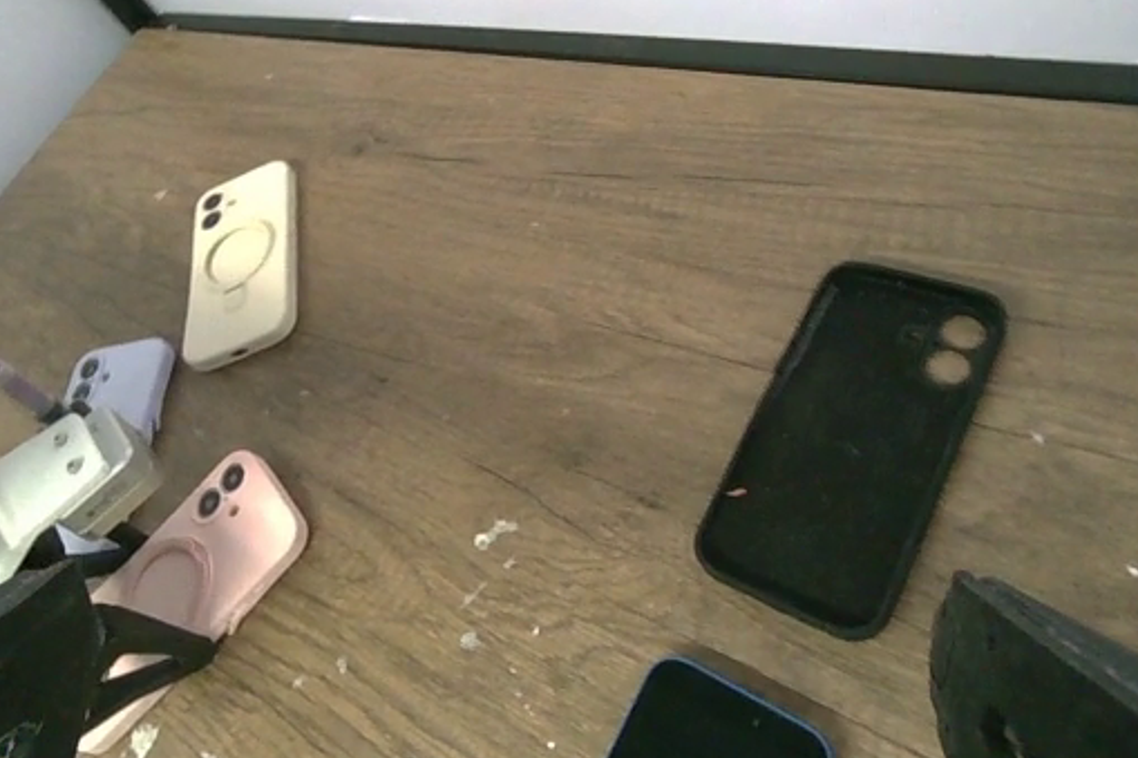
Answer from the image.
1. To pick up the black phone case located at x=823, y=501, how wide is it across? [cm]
about 7.6 cm
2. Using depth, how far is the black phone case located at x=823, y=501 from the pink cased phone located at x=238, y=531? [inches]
about 11.0 in
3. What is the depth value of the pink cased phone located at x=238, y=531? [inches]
about 17.3 in
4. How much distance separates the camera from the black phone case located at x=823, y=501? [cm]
about 34.0 cm
